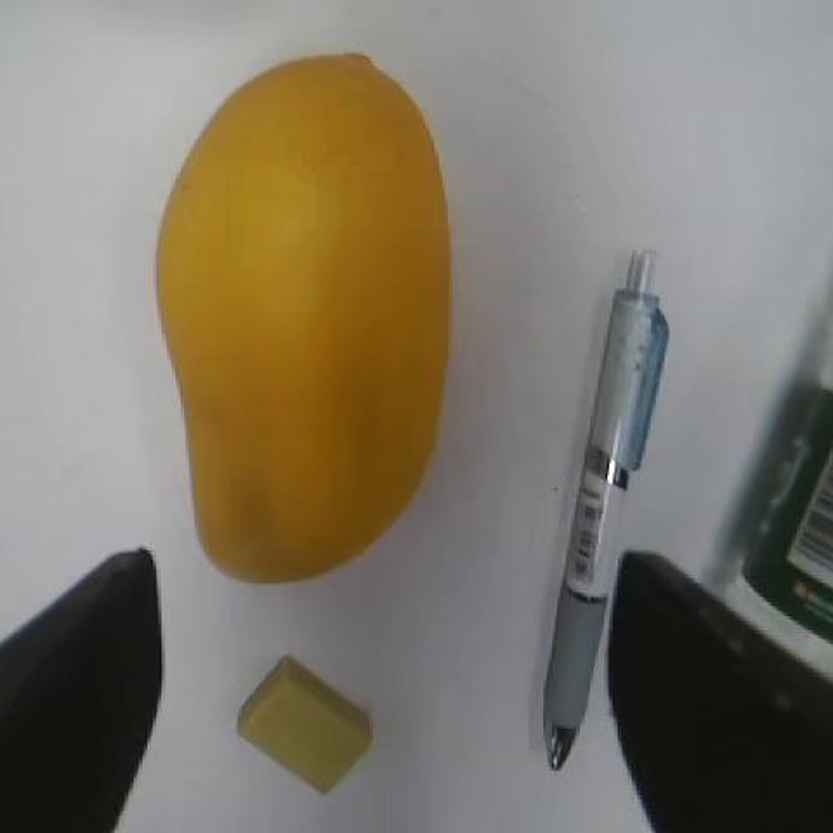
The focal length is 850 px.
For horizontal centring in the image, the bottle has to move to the left.
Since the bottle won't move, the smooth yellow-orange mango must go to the right in the image to meet it.
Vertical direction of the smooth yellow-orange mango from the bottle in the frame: up
